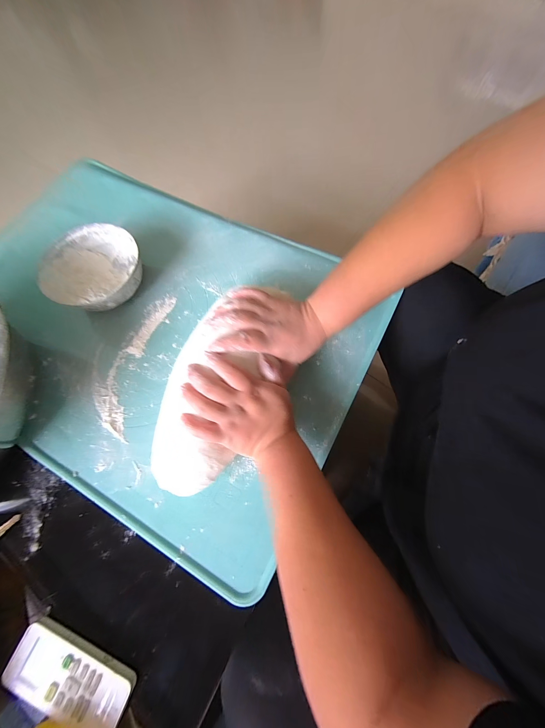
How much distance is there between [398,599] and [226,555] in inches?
7.85

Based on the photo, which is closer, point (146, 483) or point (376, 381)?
point (146, 483)

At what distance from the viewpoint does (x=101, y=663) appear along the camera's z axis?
269 millimetres

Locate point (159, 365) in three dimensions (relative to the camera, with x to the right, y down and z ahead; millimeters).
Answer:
(-170, 3, 388)

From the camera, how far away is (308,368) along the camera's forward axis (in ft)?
1.239

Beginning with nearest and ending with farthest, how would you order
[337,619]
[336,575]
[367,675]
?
[367,675], [337,619], [336,575]

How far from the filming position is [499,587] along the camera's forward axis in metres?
0.140

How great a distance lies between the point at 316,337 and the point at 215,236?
0.294 metres

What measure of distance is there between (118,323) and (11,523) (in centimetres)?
29.0

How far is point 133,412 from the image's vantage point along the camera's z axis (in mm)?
367

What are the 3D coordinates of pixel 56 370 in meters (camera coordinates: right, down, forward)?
(-0.329, 0.009, 0.393)

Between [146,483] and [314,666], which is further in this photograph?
[146,483]

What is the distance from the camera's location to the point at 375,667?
144mm

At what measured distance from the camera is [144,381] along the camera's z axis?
381 millimetres

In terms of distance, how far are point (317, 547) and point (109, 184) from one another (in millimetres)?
681

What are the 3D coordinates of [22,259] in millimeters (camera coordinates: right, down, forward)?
(-476, -198, 491)

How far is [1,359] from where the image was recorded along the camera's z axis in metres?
0.287

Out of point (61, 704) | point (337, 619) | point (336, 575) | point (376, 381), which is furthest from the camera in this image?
point (376, 381)

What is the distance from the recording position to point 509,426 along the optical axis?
0.552ft

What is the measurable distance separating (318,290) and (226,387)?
15.7 cm

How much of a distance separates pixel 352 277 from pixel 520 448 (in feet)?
0.679

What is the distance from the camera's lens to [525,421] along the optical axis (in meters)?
0.162
